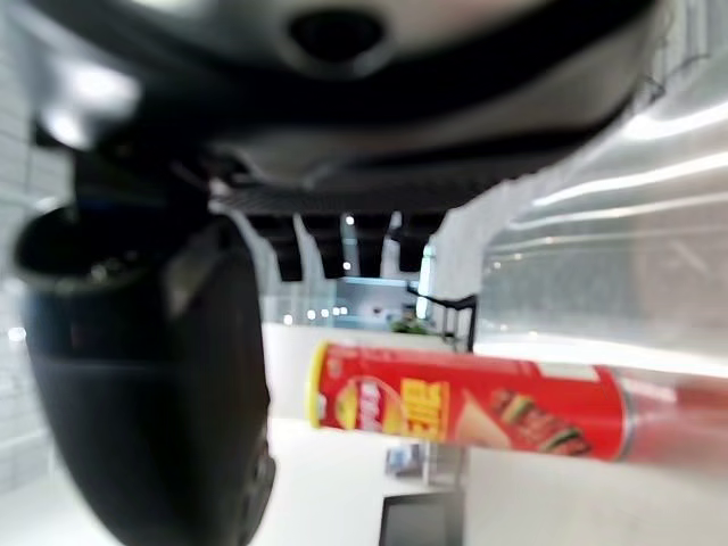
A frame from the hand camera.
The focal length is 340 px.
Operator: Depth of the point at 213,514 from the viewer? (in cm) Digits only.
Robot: 7.7
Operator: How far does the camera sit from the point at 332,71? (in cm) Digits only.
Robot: 4.7
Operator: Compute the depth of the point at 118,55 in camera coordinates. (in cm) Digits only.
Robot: 4.7
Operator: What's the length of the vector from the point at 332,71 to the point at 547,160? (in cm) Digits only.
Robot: 3.8
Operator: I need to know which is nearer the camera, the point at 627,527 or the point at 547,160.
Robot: point at 547,160
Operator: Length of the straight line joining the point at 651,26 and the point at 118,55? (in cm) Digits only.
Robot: 7.2
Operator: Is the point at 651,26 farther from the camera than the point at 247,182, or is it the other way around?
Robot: point at 247,182
